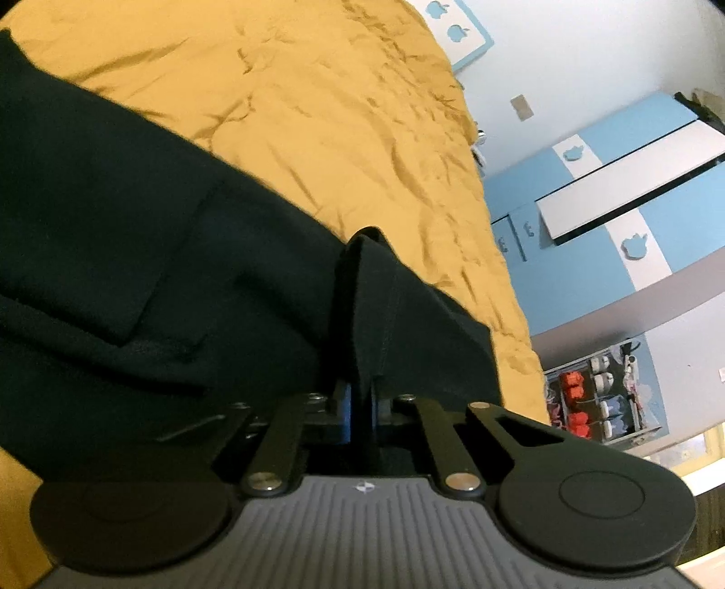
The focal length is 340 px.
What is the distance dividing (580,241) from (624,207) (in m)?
0.32

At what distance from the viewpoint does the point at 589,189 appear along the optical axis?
4.884 ft

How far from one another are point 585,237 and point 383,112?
1.44 meters

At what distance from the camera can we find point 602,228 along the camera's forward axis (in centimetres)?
136.6

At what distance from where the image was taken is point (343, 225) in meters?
0.26

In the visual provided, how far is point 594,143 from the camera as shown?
1.57 metres

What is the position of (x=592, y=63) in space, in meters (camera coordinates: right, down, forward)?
(1.379, -1.462, 1.316)

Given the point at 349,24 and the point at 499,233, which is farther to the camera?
the point at 499,233

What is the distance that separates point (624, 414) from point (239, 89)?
5.968 feet

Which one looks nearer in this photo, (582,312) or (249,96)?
(249,96)

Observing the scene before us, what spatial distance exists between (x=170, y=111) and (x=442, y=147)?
66.9 cm

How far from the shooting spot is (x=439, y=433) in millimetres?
81

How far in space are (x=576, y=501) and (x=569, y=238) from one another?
5.921ft

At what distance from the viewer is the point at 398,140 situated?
1.455ft

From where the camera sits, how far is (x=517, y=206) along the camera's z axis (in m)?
1.85

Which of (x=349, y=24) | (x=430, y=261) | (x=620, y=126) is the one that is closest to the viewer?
(x=430, y=261)

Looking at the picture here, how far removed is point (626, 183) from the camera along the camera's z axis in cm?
131.2

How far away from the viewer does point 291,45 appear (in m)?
0.36

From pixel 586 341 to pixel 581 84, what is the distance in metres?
1.58

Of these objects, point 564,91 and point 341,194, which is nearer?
point 341,194

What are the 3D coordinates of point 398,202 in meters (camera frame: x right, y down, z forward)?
(0.035, -0.110, 0.360)

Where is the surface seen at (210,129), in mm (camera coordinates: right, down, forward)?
(-108, -119, 192)

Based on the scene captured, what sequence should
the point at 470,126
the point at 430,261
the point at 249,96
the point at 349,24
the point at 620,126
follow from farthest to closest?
the point at 620,126 → the point at 470,126 → the point at 349,24 → the point at 430,261 → the point at 249,96
